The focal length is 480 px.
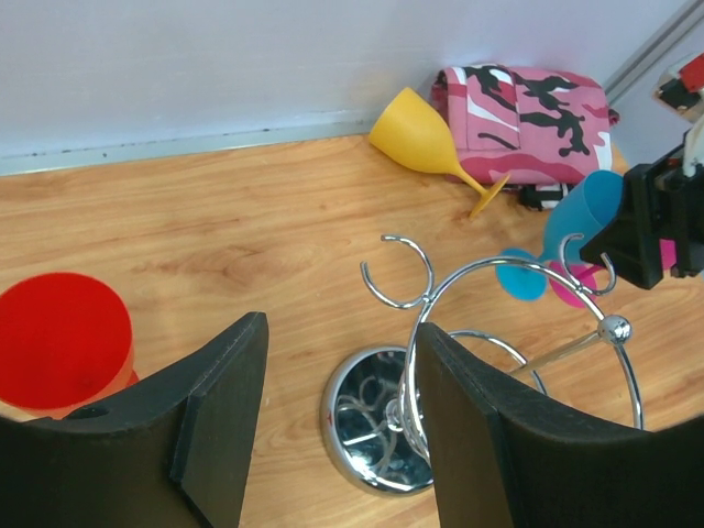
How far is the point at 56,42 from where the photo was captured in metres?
0.403

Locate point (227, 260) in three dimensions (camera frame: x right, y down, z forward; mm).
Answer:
(-132, -4, 500)

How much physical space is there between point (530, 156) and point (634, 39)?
0.311 metres

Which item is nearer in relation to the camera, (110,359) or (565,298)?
(110,359)

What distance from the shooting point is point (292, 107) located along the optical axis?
0.593 meters

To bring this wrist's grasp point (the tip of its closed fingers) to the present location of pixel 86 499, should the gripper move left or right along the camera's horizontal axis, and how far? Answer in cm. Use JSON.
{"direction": "left", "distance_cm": 2.5}

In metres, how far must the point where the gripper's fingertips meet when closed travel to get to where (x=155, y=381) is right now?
0.068

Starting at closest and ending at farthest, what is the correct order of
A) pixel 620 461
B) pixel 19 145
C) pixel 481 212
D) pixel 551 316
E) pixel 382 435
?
1. pixel 620 461
2. pixel 382 435
3. pixel 19 145
4. pixel 551 316
5. pixel 481 212

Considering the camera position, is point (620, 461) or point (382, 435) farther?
point (382, 435)

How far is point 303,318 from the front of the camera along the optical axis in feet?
1.631

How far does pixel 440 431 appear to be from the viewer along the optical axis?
0.107 meters

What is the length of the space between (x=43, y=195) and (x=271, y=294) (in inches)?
9.81

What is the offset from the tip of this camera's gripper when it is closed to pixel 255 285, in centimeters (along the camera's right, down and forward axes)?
(-9.7, 0.3, 34.8)

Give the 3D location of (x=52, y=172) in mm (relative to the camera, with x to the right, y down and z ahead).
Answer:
(-310, -95, 481)

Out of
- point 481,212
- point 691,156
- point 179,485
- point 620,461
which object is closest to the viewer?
point 620,461

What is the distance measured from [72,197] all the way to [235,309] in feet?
0.667

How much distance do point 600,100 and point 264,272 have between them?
1.764ft

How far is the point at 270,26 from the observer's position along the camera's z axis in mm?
475

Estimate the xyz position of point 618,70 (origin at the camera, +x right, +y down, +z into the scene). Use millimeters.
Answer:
(453, -328, 813)

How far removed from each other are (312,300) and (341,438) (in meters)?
0.145

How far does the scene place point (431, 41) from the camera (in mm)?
581

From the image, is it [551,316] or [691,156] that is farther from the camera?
[551,316]

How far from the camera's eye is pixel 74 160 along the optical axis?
0.510 metres

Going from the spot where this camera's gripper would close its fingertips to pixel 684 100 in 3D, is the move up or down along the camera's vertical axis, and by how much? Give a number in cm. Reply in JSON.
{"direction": "up", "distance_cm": 13.2}

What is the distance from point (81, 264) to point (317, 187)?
269mm

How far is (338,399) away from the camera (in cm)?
45.1

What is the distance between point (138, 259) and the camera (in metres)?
0.470
